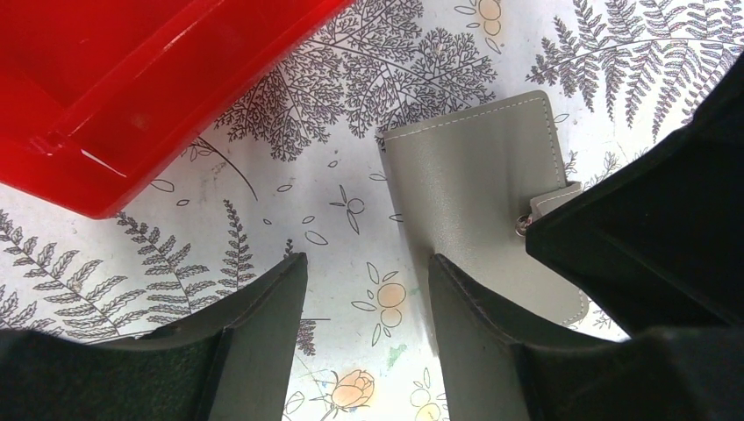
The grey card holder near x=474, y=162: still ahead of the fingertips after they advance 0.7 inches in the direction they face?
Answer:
Yes.
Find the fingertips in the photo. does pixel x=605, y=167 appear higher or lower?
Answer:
Pixel x=605, y=167 is higher in the photo.
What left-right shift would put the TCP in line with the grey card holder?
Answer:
1.7 inches right to line up with the grey card holder.
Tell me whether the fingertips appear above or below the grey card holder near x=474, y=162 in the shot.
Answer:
The fingertips appear below the grey card holder near x=474, y=162 in the shot.
